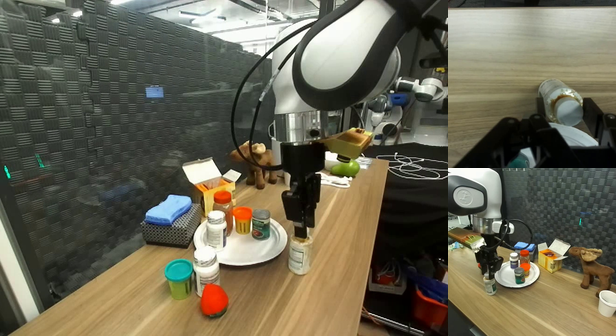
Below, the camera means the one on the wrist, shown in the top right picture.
Query: Give me the direct distance from the white bottle at pixel column 549, row 89 to pixel column 569, row 117. (Unit: inches)
Result: 1.7 in
Query: distance from camera to the white bottle at pixel column 549, row 89 in inches?
Result: 7.7 in
Query: How far off is pixel column 488, row 122 from whoever took this picture in inches?
Result: 10.2 in
Query: For this image, determine the depth of pixel column 506, row 46. (Unit: inches)
Result: 9.6 in
Query: Is the gap between the camera and pixel column 579, row 79 smaller than 4 in?
Result: no
Query: Check: pixel column 584, row 23 nearer than 7.6 in to camera?
Result: no
Query: How much is the distance from pixel column 585, row 49 to pixel column 584, row 23 in inches?
Result: 1.5 in
